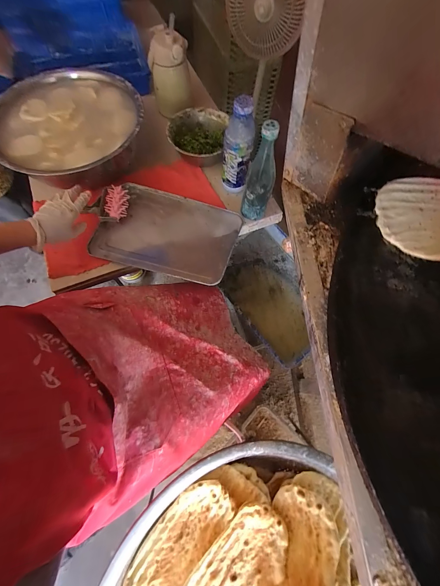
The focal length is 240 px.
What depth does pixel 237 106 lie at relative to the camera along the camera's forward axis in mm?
489

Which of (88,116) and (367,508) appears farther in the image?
(88,116)

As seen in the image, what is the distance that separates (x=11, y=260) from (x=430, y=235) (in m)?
1.80

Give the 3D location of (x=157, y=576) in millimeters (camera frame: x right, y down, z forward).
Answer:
(-122, 551, 459)

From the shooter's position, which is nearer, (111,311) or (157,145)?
(111,311)

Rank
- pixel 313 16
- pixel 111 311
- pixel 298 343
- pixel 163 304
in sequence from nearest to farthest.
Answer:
pixel 313 16
pixel 111 311
pixel 163 304
pixel 298 343

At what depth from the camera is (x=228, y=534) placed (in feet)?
1.59

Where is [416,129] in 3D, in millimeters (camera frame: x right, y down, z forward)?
(264, -220, 337)

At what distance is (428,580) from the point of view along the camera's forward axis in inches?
10.89

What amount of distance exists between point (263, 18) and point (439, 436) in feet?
3.60

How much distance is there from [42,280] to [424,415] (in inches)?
69.34

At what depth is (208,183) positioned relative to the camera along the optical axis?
0.68 m

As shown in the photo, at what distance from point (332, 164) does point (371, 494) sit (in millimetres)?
517

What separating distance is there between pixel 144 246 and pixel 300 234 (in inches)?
14.36

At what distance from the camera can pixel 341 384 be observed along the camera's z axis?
36.0cm

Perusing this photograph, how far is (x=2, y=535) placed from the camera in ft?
0.52

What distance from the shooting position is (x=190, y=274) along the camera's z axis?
553 millimetres

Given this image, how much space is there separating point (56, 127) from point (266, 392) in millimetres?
1269

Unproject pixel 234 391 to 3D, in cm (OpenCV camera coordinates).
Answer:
(3.1, 21.4, 52.5)

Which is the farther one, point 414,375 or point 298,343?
point 298,343

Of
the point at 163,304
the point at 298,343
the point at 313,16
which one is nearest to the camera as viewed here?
the point at 313,16

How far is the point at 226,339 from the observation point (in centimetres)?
63.1

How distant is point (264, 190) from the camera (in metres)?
0.55
